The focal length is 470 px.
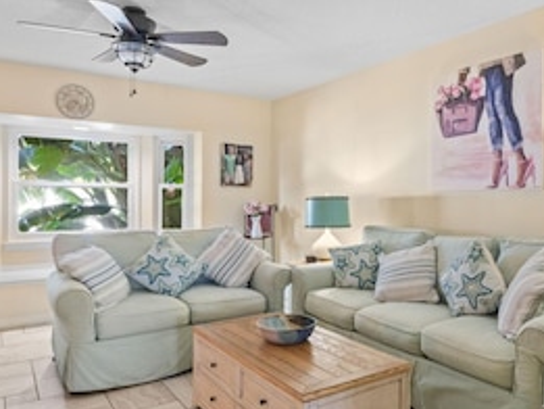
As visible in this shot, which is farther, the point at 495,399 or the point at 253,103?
the point at 253,103

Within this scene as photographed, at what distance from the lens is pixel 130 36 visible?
277cm

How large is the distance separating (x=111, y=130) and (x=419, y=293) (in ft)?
11.8

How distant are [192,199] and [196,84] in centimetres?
126

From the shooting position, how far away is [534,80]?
276 cm

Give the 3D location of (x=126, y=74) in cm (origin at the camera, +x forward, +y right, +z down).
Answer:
(468, -135, -127)

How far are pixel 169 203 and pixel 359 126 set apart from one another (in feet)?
7.73

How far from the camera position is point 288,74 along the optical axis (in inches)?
176

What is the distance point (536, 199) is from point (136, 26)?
2648 millimetres

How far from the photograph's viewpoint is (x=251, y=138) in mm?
5605

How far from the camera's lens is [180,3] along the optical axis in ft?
9.60

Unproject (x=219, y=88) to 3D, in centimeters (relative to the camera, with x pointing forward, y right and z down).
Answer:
(516, -51, -127)

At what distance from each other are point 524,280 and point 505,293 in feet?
0.70

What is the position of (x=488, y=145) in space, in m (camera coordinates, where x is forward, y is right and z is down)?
(3.07, 1.53, -0.42)

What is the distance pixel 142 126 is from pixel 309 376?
12.1 feet

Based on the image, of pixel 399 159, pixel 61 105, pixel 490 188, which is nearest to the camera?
pixel 490 188

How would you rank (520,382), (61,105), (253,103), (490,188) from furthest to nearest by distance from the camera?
(253,103)
(61,105)
(490,188)
(520,382)

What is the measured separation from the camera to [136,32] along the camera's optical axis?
273 cm

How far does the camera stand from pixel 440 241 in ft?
10.1

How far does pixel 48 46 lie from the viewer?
388cm

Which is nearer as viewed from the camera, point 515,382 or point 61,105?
point 515,382

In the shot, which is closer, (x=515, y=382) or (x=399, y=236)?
(x=515, y=382)

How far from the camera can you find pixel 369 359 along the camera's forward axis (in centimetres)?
206
